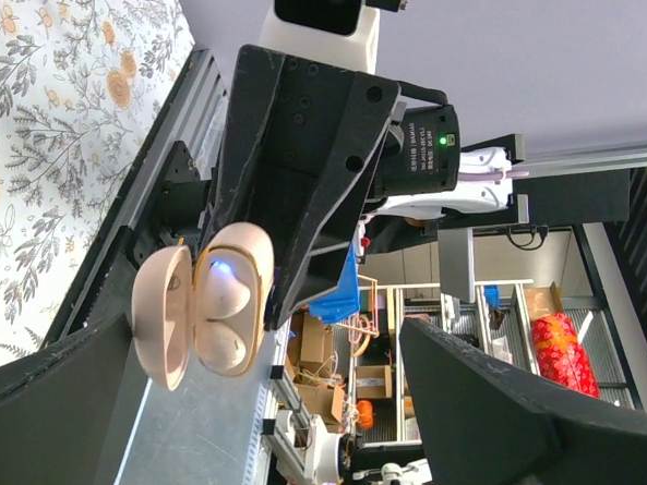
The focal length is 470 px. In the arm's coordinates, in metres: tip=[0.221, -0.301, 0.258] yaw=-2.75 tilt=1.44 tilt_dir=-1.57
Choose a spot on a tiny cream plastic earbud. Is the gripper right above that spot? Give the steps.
Tiny cream plastic earbud: pixel (226, 293)
Where the gripper would land: (238, 326)
Gap right in the image ≈ -0.010 m
Gap up in the image ≈ 0.009 m
Image right, in the arm's axes = (cos(yaw), sin(yaw)) = (cos(-2.75), sin(-2.75)) = (-0.924, -0.382)
Image up, in the arm's axes = (-sin(yaw), cos(yaw)) = (0.382, -0.924)
Move = gap right × image right + gap up × image up = -0.010 × (-0.924, -0.382) + 0.009 × (0.382, -0.924) = (0.013, -0.004) m
New position = tip + move = (0.221, -0.301) + (0.013, -0.004) = (0.234, -0.305) m
Length of the move = √(0.013² + (-0.004)²) = 0.014 m
Lined up (within 0.02 m)? 0.014 < 0.02, so yes
